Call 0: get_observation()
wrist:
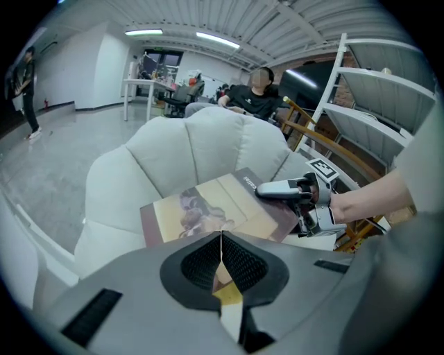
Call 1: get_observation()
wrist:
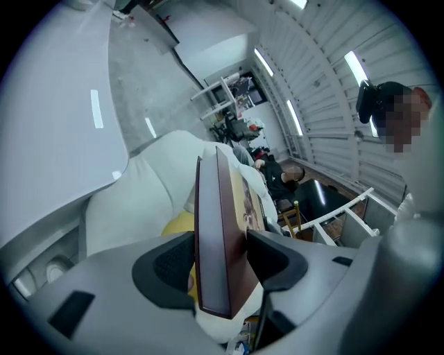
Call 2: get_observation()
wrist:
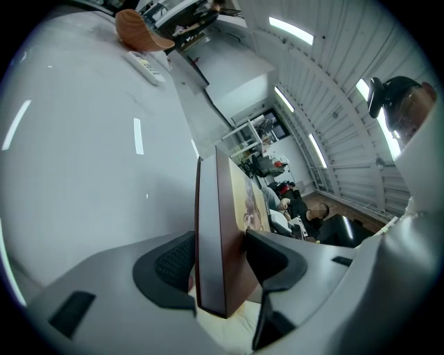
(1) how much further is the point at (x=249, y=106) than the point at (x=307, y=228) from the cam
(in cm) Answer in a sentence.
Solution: The gap is 317.1 cm.
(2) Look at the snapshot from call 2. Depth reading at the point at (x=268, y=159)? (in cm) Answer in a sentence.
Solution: The depth is 262.3 cm.
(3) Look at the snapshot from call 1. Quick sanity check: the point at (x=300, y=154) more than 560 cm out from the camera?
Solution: no
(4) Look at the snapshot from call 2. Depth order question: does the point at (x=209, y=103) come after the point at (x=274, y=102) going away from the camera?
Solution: no
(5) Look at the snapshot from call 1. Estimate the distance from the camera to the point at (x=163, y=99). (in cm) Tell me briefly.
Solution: Looks like 92.8 cm.
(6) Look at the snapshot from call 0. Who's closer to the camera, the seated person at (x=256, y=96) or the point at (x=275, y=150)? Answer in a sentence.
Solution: The point at (x=275, y=150) is in front.
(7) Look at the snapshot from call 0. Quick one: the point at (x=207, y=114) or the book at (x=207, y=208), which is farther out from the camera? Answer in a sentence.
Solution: It would be the point at (x=207, y=114).
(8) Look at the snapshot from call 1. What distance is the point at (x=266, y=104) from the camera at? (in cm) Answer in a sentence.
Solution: The depth is 415.2 cm.
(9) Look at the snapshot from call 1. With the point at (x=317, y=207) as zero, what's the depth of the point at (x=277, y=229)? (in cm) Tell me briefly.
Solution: Just about -104.2 cm.
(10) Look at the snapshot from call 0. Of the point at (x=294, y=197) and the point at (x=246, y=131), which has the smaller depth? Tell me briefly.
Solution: The point at (x=294, y=197).
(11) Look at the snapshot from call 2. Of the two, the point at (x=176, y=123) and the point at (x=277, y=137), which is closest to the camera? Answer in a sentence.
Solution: The point at (x=176, y=123) sits closer.
